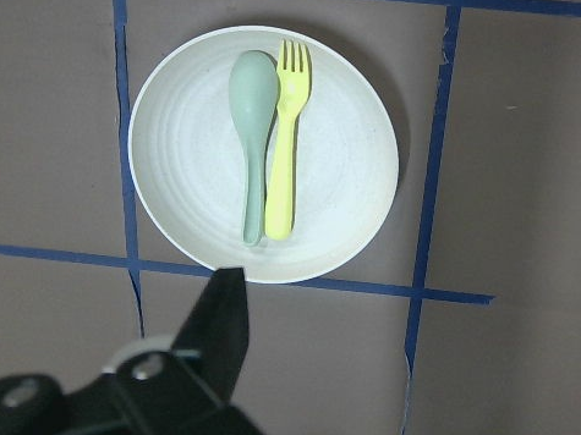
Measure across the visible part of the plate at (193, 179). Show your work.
True span ≈ 19.9 cm
Opposite edges: (133, 112), (394, 196)
Span in the image = sqrt((394 - 133)^2 + (196 - 112)^2) = 274 px
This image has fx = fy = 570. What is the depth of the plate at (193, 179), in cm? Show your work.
Depth = focal length * true span / span in the image = 570 * 19.9 / 274 = 41.4 cm
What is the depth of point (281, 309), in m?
0.490
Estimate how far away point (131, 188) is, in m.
0.463
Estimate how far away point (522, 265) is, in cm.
46.2
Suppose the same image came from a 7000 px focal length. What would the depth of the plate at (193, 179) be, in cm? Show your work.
Depth = focal length * true span / span in the image = 7000 * 19.9 / 274 = 508.4 cm
